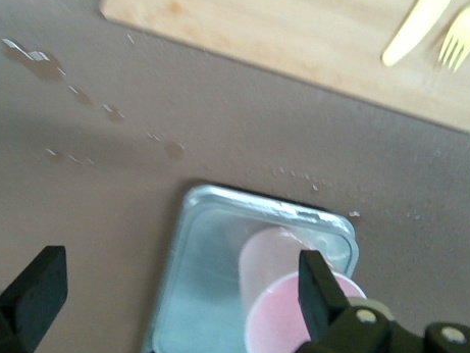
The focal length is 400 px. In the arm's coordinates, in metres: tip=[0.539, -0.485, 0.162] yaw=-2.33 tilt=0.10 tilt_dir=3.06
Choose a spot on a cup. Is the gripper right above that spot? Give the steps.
Cup: pixel (276, 331)
Where the gripper would land: (182, 163)
Gap right in the image ≈ 0.049 m
Gap up in the image ≈ -0.059 m
Image right, in the arm's axes = (cos(yaw), sin(yaw)) = (cos(-2.33), sin(-2.33)) = (-0.688, -0.725)
Image up, in the arm's axes = (-sin(yaw), cos(yaw)) = (0.725, -0.688)
Move = gap right · image right + gap up · image up = 0.049 · (-0.688, -0.725) + (-0.059) · (0.725, -0.688) = (-0.076, 0.005) m
New position = tip + move = (0.539, -0.485) + (-0.076, 0.005) = (0.463, -0.480) m
Length of the move = √((-0.076)² + 0.005²) = 0.076 m
Lined up (within 0.02 m)? 0.076 ≥ 0.02, so no
